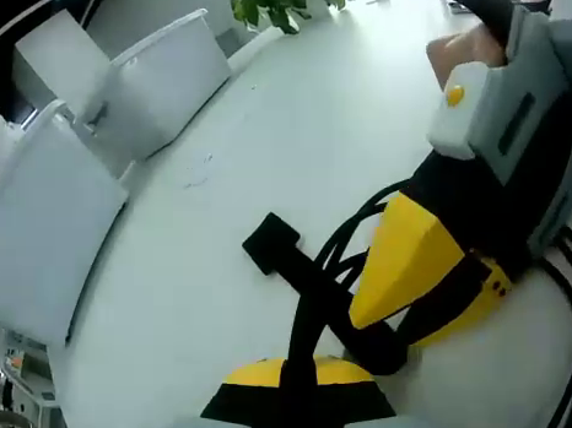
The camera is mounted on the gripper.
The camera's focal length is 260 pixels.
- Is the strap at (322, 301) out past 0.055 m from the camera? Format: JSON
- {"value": true}
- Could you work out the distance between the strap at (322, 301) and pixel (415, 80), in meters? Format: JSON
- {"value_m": 0.24}
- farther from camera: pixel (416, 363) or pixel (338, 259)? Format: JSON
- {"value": "pixel (338, 259)"}
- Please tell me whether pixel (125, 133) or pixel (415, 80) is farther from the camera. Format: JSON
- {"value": "pixel (125, 133)"}
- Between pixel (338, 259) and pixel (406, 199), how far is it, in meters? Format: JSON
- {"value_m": 0.06}
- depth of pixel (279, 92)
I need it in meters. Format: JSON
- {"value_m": 0.37}
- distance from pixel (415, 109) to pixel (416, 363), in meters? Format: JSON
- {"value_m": 0.19}
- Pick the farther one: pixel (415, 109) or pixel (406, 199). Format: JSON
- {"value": "pixel (415, 109)"}
